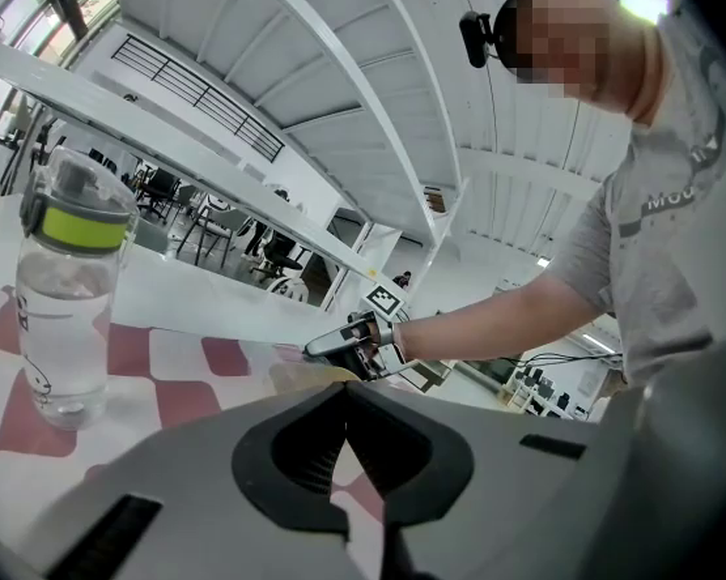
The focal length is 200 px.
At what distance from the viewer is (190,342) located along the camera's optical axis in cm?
21.0

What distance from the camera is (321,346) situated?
0.965 feet

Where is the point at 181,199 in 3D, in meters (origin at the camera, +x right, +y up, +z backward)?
(-3.146, 1.619, -2.457)

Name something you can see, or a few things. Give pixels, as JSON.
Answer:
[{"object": "green band", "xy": [81, 224]}]

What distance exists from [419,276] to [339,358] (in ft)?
3.492

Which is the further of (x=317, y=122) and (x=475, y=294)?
(x=475, y=294)

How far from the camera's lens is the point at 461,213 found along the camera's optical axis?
120.40 inches

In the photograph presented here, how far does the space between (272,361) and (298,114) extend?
0.902 m

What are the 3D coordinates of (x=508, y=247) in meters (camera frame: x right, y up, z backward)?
(2.759, 0.792, -3.322)

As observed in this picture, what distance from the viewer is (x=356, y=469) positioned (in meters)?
0.182

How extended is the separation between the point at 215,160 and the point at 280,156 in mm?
6103

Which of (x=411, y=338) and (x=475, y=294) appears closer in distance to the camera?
(x=411, y=338)

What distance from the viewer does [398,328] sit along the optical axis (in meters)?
0.350

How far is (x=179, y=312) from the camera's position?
410 millimetres

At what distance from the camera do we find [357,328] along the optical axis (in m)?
0.327

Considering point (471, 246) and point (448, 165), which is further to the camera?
point (471, 246)

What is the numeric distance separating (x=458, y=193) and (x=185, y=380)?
158.4cm

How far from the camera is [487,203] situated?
2.603 m
